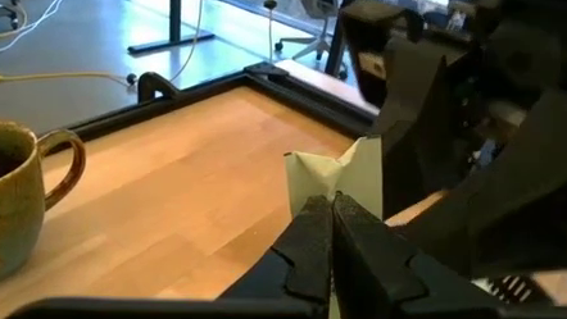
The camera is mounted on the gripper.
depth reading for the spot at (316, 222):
3.4 inches.
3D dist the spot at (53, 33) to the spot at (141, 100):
122.0 inches.
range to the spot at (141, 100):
25.8 inches.
